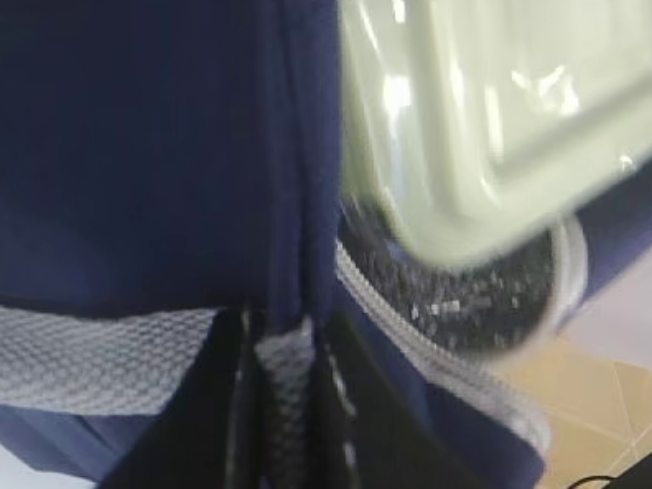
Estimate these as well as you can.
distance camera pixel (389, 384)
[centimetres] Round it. about 10 cm
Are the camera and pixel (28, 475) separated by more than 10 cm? yes
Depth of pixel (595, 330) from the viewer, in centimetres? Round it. about 150 cm
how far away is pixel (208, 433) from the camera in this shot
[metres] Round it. about 0.09 m
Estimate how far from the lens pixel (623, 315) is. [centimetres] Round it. about 144 cm
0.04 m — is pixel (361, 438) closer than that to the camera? no
